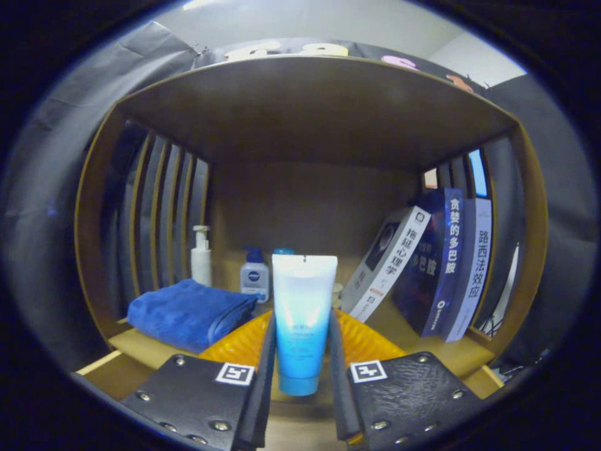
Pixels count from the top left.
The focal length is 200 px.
What's the as-the-crow-flies distance from the tube at (303, 319) to the folded blue towel at (190, 313)? Around 7.3 in, point to point.
How far off is the counter at (449, 351) from whoever took this picture? Roughly 7.1 in.
Is the folded blue towel at (190, 313) in excess of 4 in from the lens? Answer yes or no. Yes.
please estimate depth for the tube at (303, 319) 4.5 in or so.
how far behind the spot at pixel (285, 290), depth-wise, is the spot at pixel (215, 114)? It's 4.9 in deeper.
Depth of the spot at pixel (385, 346) from the viewer? Roughly 3.1 in from the viewpoint.
